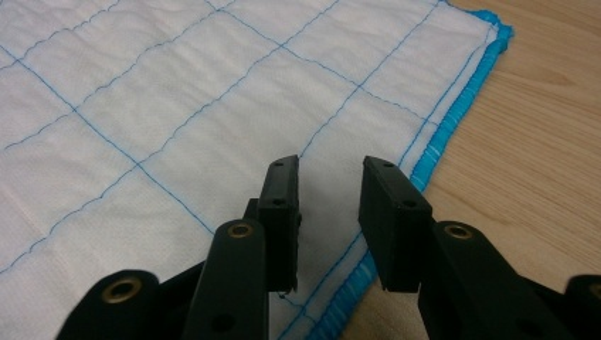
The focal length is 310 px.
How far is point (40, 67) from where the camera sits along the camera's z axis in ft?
0.497

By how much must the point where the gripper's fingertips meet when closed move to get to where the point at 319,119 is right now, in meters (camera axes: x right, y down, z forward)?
(0.000, -0.029, 0.025)

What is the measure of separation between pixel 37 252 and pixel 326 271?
0.320 feet

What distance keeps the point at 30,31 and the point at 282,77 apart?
14.1 centimetres

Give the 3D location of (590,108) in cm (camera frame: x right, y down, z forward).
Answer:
(13.7, -2.9, 14.5)

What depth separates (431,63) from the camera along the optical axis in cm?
15.9

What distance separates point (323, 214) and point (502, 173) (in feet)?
0.250

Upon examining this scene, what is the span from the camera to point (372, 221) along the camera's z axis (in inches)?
3.41

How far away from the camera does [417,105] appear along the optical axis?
143 mm

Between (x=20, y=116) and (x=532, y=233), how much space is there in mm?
214

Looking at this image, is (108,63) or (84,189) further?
(108,63)

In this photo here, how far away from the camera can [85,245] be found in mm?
105

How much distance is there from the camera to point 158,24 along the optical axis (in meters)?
0.171

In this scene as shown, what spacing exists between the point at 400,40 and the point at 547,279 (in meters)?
0.129

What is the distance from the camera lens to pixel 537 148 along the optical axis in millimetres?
132

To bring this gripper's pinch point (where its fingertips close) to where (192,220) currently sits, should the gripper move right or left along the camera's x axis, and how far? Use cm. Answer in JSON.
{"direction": "left", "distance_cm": 4.8}

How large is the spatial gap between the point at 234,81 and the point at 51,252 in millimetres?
99

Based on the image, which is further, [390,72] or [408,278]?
[390,72]

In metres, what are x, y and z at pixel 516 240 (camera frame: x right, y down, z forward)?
(0.078, 0.026, 0.111)

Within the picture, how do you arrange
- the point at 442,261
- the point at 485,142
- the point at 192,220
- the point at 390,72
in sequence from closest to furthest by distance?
the point at 442,261 < the point at 192,220 < the point at 485,142 < the point at 390,72

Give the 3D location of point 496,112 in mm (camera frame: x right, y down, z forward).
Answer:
(91, -27, 142)

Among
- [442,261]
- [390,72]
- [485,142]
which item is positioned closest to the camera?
[442,261]

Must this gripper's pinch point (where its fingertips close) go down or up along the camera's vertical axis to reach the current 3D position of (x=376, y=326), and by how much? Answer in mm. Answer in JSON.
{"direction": "down", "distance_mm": 42}

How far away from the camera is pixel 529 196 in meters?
0.120

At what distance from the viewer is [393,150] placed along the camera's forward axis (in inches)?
5.11

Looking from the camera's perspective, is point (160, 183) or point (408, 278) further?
point (160, 183)

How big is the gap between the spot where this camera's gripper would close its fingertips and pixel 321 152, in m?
0.021
